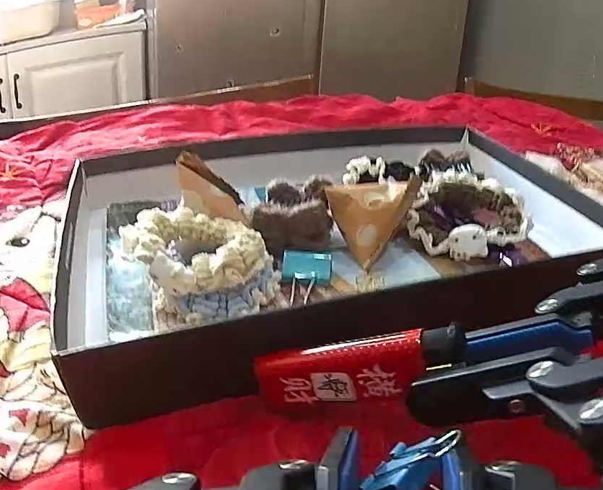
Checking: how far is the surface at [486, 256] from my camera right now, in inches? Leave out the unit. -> 11.9
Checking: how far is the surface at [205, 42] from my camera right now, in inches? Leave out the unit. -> 52.0
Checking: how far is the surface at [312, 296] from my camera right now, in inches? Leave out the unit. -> 10.8
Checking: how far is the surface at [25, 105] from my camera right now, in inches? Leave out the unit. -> 60.1
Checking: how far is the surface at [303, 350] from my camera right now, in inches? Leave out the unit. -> 8.4
